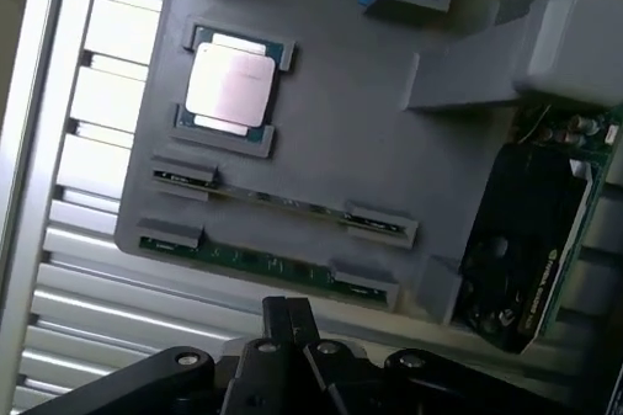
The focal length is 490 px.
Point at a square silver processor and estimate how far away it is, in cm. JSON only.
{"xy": [230, 81], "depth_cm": 25.6}
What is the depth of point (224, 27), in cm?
25.6
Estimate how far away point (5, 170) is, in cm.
28.2
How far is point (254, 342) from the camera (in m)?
0.114
